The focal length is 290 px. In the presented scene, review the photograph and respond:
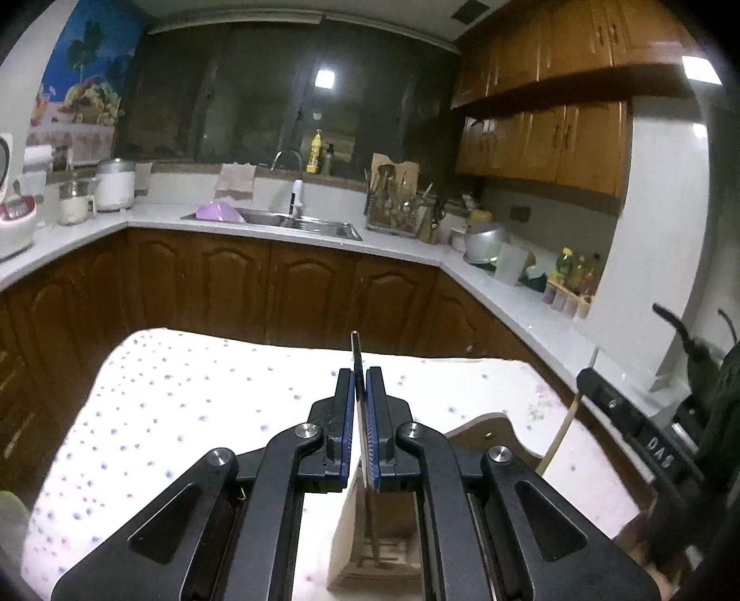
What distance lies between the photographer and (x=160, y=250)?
1.01 meters

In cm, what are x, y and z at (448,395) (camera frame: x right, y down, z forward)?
(15.2, 15.1, 43.6)

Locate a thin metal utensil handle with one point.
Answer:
[357, 365]

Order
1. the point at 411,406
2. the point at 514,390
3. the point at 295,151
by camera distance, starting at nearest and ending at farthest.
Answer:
the point at 411,406 < the point at 514,390 < the point at 295,151

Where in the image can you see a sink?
[296, 222]

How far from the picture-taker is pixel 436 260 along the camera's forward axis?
1.20 m

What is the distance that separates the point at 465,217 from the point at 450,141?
1.783 feet

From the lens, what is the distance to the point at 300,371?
16.53 inches

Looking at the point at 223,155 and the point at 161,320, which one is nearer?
the point at 161,320

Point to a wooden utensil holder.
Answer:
[370,550]

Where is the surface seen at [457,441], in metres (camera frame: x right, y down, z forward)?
(0.060, 0.082, 0.148)

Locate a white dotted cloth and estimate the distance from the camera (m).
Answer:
(185, 407), 0.300 m

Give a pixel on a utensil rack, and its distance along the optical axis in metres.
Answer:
[393,203], 1.441 metres

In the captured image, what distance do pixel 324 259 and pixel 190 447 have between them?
957 mm

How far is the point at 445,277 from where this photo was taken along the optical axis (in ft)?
3.76

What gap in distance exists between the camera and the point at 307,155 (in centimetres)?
153.8

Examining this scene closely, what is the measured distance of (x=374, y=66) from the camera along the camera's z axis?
54.55 inches

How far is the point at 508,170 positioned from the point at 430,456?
4.709 ft

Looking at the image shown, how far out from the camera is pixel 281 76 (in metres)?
1.35

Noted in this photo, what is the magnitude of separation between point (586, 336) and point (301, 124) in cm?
181.9

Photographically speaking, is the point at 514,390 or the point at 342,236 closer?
the point at 514,390

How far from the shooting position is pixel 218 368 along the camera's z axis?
38.3cm
